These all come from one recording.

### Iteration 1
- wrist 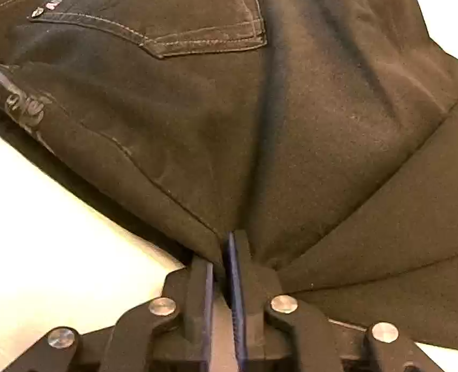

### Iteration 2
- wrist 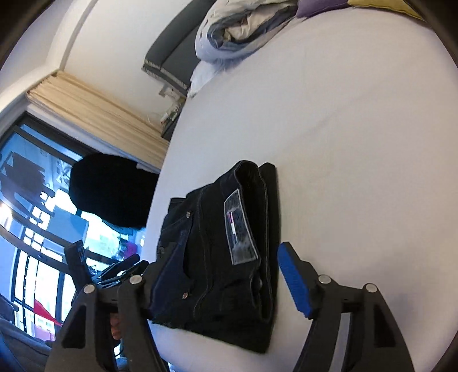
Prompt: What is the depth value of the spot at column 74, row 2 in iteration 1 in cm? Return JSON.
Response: {"result_cm": 14.8}

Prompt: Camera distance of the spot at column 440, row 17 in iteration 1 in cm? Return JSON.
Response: {"result_cm": 26.5}

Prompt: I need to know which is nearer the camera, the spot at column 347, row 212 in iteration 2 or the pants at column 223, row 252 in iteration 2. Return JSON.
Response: {"result": "spot at column 347, row 212 in iteration 2"}

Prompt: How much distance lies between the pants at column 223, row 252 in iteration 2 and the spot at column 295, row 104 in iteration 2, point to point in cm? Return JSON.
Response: {"result_cm": 22.9}

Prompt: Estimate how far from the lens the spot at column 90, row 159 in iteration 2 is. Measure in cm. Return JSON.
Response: {"result_cm": 103.9}

